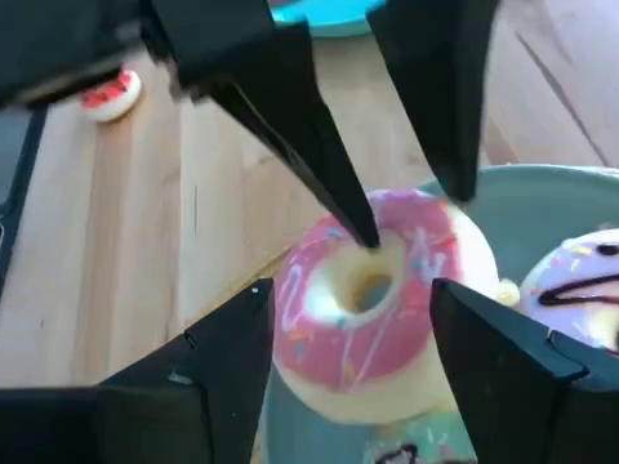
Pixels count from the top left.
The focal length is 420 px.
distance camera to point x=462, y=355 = 9.1 centimeters
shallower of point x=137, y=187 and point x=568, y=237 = point x=568, y=237
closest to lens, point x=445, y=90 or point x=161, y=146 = point x=445, y=90
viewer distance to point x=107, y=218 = 28.4 centimeters
